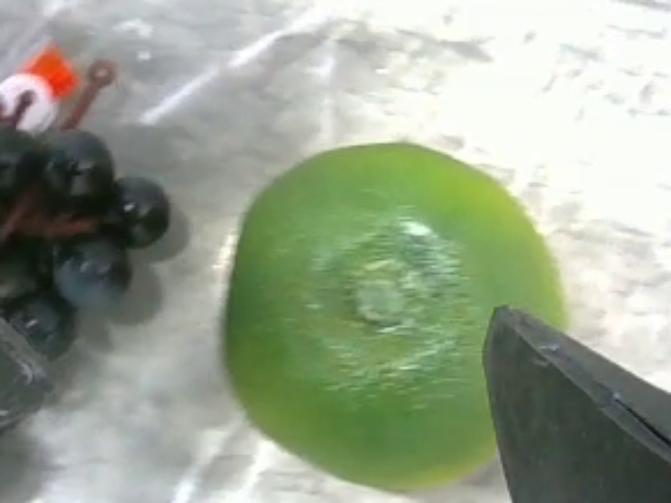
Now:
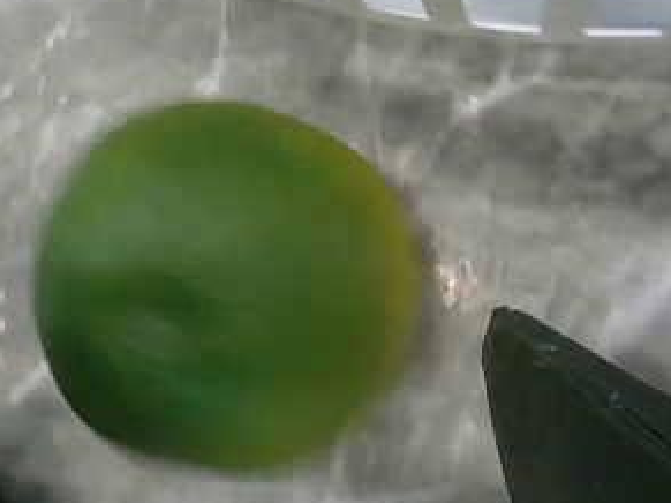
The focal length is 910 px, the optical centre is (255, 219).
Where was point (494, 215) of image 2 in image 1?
[607, 12]
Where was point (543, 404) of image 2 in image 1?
on the gripper
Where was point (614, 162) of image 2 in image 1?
out of view
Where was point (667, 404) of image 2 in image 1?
on the gripper
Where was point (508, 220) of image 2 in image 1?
[618, 15]
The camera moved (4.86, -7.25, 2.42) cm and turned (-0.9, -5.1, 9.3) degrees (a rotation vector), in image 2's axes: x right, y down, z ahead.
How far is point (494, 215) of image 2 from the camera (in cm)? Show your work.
In image 1: (607, 12)
Lens distortion: small
Corrected for the turn = (607, 12) rotated by (0.9, 5.1, -9.3) degrees = (663, -75)
Parallax in y = -75 - 215 = -290 px
Pixels from centre = -75 - 219 = -294 px
Depth = (focal length * move down - pixels from centre * move ahead) / parallax = (910 * (-7.25) - (-294) * 2.42) / (-290) = (-6597.5 - (-711.48)) / (-290) = -5886.02 / (-290) = 20.3 cm
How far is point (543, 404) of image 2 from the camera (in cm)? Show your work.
In image 1: it moves with the camera, so can't triangulate
Depth ≈ 12.0 cm
